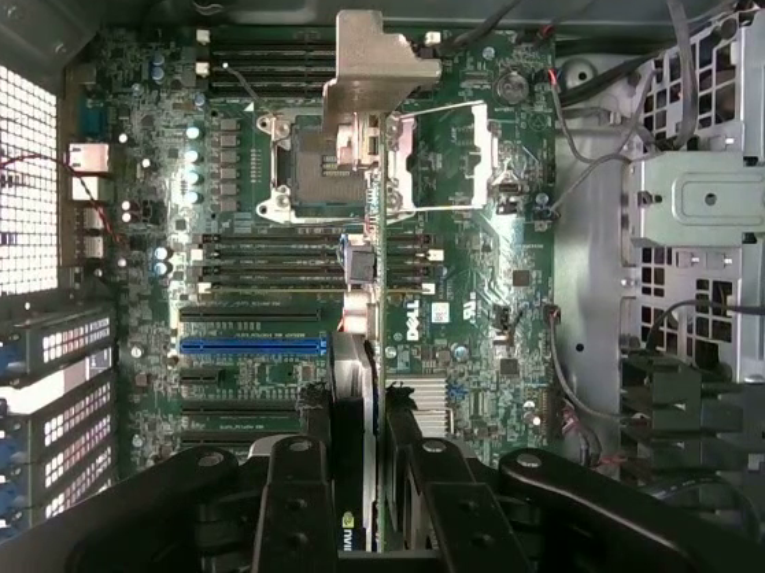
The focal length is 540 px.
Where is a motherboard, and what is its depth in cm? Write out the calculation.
Location: (248, 230)
Edge pixels: (83, 253), (551, 241)
Size in the image = √((551 - 83)² + (253 - 241)²) = 468 px
Physical size ≈ 29.8 cm
Depth = focal length × physical size / size in the image = 540 × 29.8 / 468 = 34.4 cm
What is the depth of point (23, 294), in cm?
27.7
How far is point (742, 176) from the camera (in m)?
0.274
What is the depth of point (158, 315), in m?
0.351
